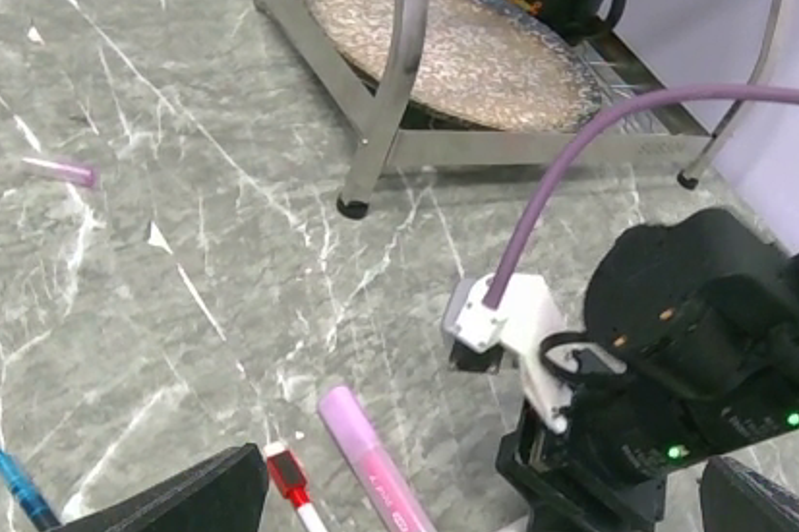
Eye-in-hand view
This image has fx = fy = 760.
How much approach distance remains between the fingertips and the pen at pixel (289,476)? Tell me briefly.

About 14.1cm, forward only.

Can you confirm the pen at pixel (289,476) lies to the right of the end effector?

no

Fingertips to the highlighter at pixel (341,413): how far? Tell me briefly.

Roughly 31.0cm.

